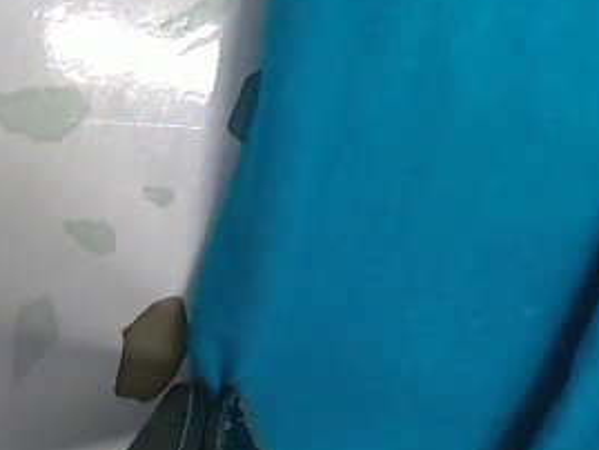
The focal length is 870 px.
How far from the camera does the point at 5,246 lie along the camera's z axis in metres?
0.120

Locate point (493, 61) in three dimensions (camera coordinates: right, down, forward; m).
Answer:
(0.030, -0.025, 0.138)

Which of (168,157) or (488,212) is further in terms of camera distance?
(488,212)

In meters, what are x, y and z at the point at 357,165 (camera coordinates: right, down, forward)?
(0.009, -0.009, 0.135)

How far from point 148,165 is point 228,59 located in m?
0.019

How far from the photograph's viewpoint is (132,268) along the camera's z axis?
13.1 cm

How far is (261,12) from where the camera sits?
12.1cm

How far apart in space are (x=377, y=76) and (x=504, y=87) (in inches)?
0.97

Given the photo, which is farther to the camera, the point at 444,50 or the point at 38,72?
the point at 444,50

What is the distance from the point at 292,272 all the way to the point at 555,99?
5.3 cm

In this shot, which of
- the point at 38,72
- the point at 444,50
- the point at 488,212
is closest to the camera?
the point at 38,72

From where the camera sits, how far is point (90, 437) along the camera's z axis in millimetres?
143

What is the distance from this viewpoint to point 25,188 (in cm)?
11.8

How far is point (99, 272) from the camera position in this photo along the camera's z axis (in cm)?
12.9

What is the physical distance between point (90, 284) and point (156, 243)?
0.038 feet

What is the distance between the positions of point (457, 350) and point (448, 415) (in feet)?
0.054

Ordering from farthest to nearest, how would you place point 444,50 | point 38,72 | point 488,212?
point 488,212 > point 444,50 > point 38,72

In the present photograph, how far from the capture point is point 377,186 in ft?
0.457

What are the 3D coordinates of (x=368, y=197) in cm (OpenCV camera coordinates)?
(1.1, -0.4, 14.0)

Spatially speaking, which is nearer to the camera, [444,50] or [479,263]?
[444,50]

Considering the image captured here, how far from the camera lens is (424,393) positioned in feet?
0.552

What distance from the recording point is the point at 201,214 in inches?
5.20
